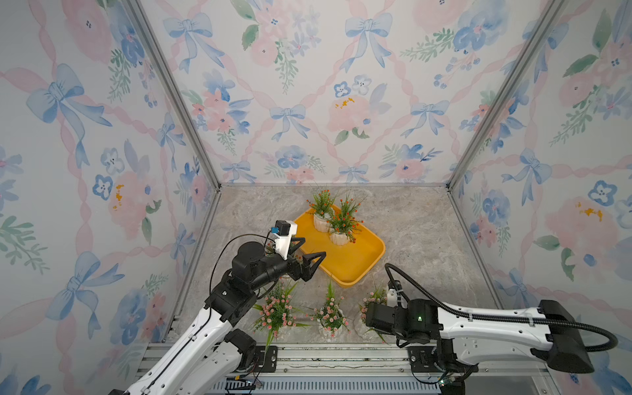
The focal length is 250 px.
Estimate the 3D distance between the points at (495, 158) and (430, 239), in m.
0.402
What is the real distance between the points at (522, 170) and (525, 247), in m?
0.261
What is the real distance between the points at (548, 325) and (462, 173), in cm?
88.5
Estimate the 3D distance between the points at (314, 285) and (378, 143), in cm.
65.8
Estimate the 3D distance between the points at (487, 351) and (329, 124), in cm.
88.3
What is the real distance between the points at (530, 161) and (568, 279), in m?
0.372
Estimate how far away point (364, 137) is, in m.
1.065
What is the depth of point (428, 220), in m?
1.102
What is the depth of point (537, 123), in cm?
79.1
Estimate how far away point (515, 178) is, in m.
0.866
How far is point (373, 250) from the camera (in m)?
0.987
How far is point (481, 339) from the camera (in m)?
0.490
